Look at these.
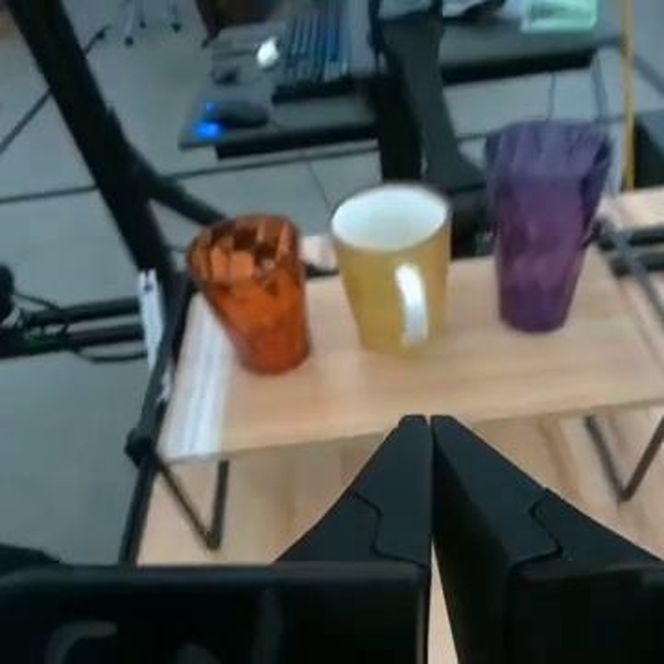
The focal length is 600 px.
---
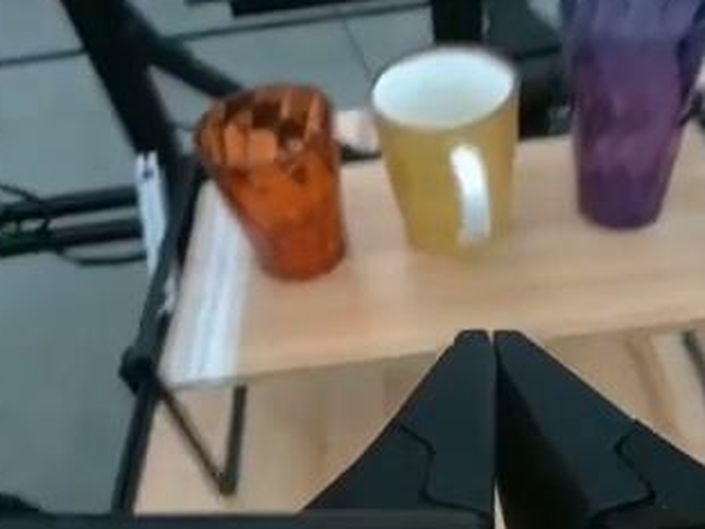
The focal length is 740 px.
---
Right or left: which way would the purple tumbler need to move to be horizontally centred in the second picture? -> left
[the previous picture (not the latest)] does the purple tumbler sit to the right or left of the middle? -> right
